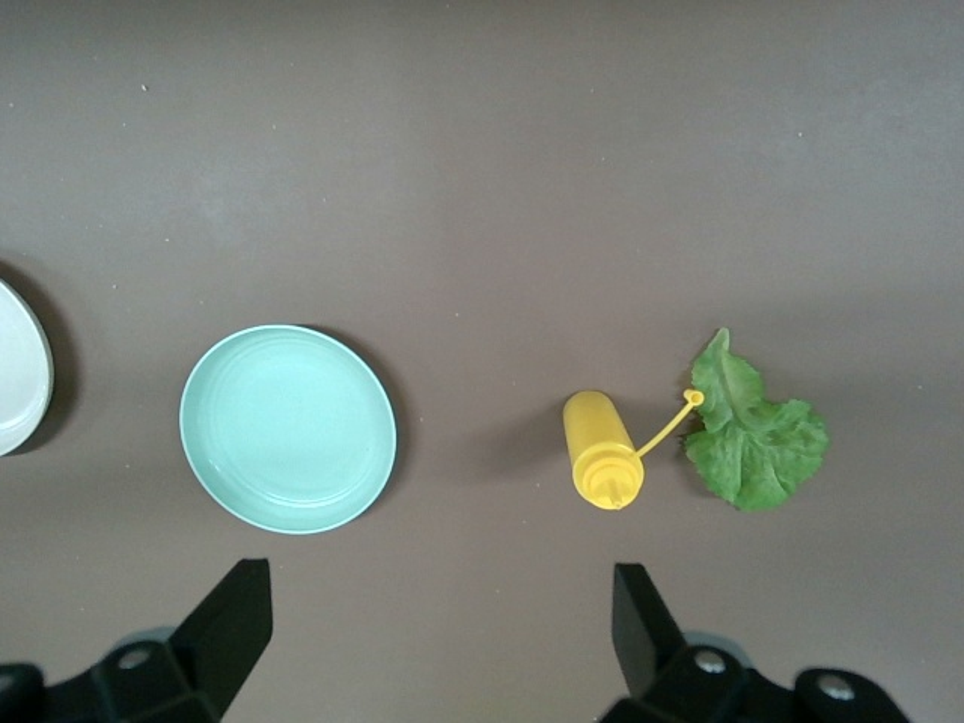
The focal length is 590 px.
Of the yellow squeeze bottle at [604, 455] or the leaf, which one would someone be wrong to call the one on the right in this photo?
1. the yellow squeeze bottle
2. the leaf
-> 1
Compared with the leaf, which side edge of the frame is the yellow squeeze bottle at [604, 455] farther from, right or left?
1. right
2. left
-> 1
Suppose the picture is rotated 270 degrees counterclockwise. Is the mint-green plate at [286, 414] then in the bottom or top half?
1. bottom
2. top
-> 2
